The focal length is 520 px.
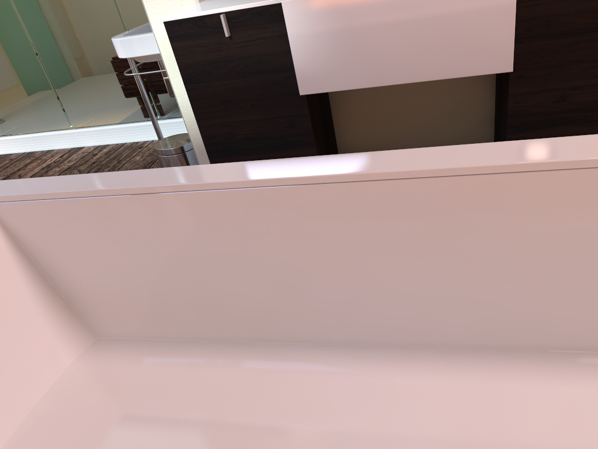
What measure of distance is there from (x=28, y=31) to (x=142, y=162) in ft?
3.72

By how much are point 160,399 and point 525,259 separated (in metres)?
0.73

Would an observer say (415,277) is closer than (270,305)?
Yes

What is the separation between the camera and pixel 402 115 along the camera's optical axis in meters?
2.06

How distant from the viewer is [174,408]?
0.99 meters

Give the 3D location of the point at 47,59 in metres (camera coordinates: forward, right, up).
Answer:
(3.37, -1.64, 1.21)

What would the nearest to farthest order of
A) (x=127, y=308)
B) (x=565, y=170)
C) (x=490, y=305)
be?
(x=565, y=170)
(x=490, y=305)
(x=127, y=308)

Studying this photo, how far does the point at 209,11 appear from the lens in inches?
63.4

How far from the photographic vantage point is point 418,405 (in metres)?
0.90

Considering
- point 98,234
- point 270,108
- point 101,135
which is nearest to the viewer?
point 98,234

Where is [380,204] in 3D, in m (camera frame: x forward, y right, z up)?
(0.88, 0.14, 0.07)

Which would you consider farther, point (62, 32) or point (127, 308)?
point (62, 32)

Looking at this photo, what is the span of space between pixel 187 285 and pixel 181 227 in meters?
0.15

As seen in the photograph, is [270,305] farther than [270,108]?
No

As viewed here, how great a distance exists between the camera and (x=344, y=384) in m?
0.97

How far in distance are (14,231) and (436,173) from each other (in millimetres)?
884

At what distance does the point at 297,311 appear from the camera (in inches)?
41.7

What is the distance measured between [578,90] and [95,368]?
151cm

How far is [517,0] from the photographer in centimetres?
143

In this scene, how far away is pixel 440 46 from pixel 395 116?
606 mm

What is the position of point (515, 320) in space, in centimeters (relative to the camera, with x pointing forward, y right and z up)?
(95, 40, -14)

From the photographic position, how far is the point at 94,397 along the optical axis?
106 cm

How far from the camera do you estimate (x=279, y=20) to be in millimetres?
1585
